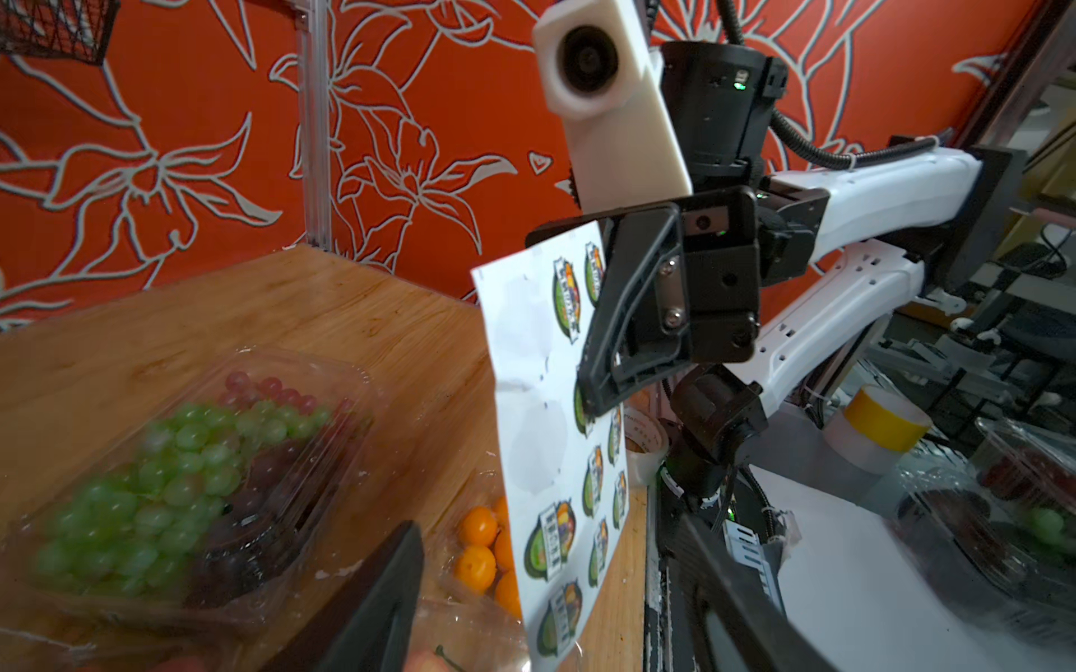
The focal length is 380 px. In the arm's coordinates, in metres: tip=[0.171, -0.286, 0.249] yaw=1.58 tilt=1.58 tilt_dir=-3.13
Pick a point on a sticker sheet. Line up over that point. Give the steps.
Sticker sheet: pixel (539, 288)
Going straight down, the gripper lands at: (543, 543)
Error right in the image ≈ -0.013 m
Error up in the image ≈ 0.028 m
Image right, in the arm's axes = (cos(yaw), sin(yaw)) = (cos(1.58), sin(1.58)) = (-0.009, 1.000)
Image up, in the arm's axes = (-sin(yaw), cos(yaw)) = (-1.000, -0.009)
Move = error right * image right + error up * image up = -0.013 * (-0.009, 1.000) + 0.028 * (-1.000, -0.009) = (-0.028, -0.013) m
Target = tip + move = (0.171, -0.286) + (-0.028, -0.013) = (0.143, -0.299) m
Distance to move = sqrt((-0.028)^2 + (-0.013)^2) = 0.031 m
Lined up already (within 0.02 m)? 0.031 >= 0.02, so no
